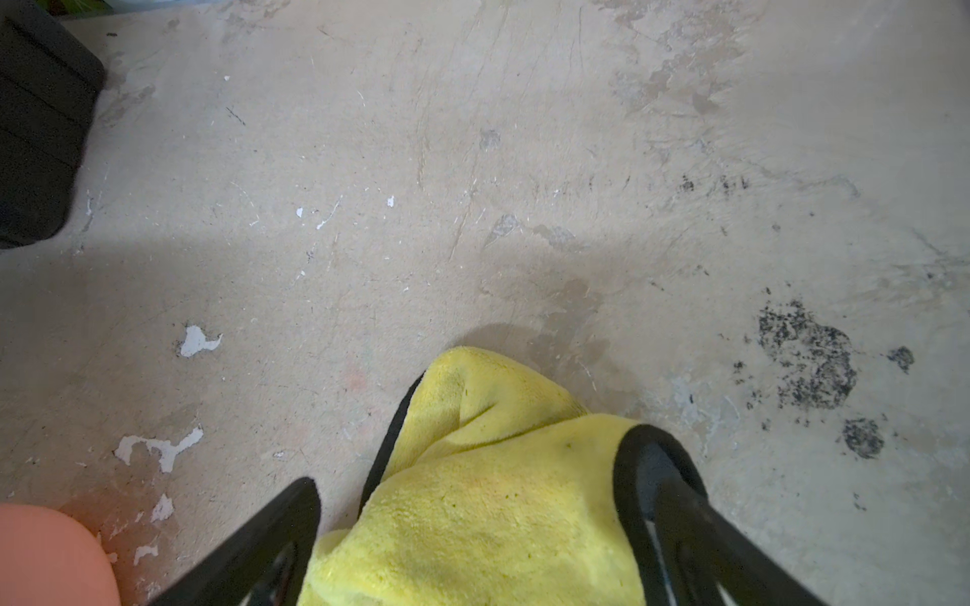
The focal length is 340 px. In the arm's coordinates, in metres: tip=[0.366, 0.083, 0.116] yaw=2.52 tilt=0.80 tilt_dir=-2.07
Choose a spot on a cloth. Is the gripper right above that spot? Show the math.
Cloth: pixel (490, 520)
Spot straight below the gripper: (501, 468)
Gap right in the picture ≈ -0.005 m
Gap up in the picture ≈ -0.020 m
Picture right, in the arm's axes = (cos(yaw), sin(yaw)) = (cos(2.52), sin(2.52)) = (-0.813, 0.582)
Picture up, in the arm's axes = (-sin(yaw), cos(yaw)) = (-0.582, -0.813)
Move = gap right × picture right + gap up × picture up = -0.005 × (-0.813, 0.582) + (-0.020) × (-0.582, -0.813) = (0.016, 0.013) m
Goal = tip + move = (0.366, 0.083) + (0.016, 0.013) = (0.382, 0.096) m
Distance to move = √(0.016² + 0.013²) = 0.021 m
Lined up (within 0.02 m)? 0.021 ≥ 0.02, so no
